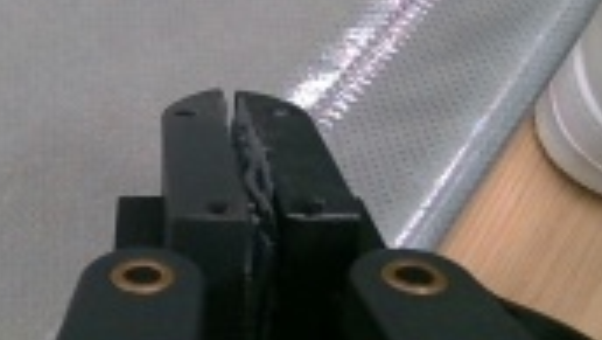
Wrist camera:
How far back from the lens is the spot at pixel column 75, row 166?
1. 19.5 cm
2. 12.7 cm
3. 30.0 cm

2.

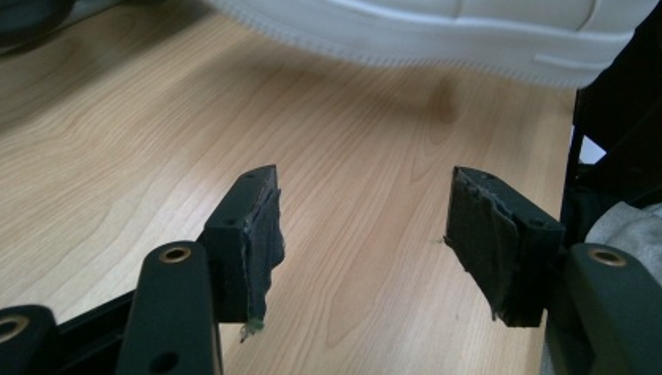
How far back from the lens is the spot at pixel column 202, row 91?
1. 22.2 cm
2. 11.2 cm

1.

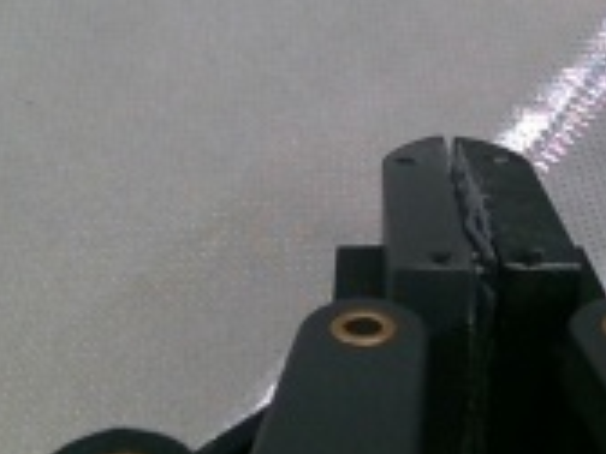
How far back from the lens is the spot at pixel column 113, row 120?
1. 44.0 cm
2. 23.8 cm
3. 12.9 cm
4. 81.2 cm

3.

